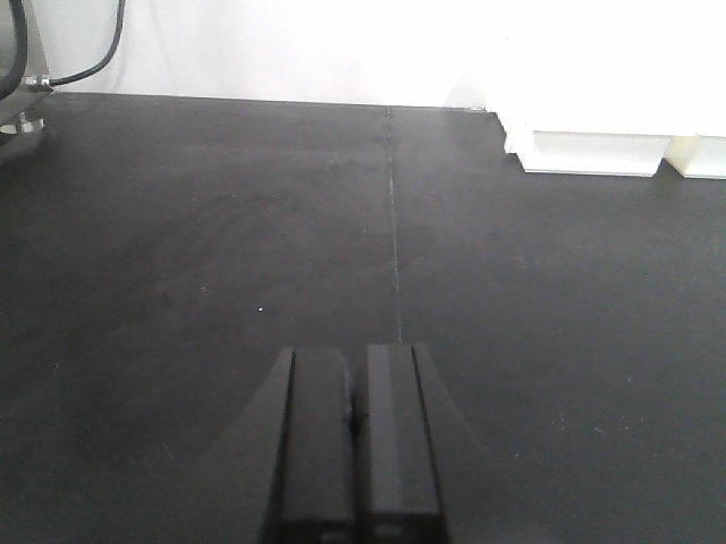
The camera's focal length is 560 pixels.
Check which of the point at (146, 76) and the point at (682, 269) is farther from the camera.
the point at (146, 76)

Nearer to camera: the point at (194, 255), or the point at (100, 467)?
the point at (100, 467)

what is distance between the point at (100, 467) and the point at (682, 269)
approx. 420 millimetres

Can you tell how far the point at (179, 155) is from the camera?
approx. 584 millimetres

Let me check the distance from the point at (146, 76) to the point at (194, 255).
approx. 426 millimetres

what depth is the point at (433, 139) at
approx. 637 millimetres

